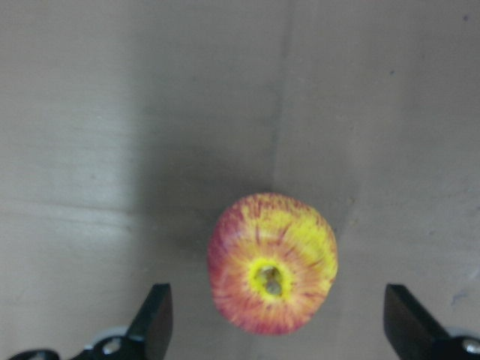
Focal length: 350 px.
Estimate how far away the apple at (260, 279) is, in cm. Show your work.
Real span ≈ 7.4 cm
Opposite edges: (238, 325), (300, 201)
Span in the image = √((300 - 238)² + (325 - 201)²) = 139 px
Depth = focal length · real span / span in the image = 350 · 7.4 / 139 = 18.6 cm
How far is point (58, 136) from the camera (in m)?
0.224
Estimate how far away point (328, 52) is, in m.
0.214
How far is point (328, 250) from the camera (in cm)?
18.1
